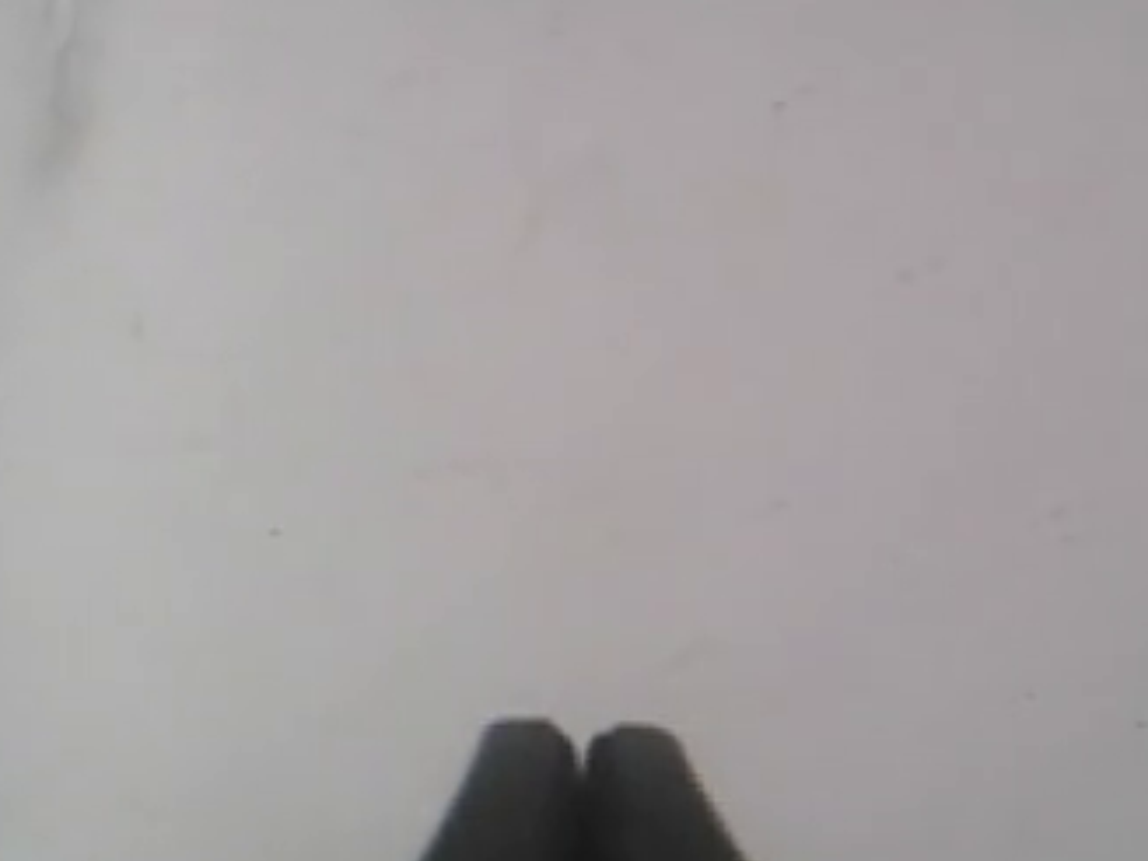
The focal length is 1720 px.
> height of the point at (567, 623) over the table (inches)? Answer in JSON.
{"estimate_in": 0.0}
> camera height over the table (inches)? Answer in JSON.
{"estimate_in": 9.3}
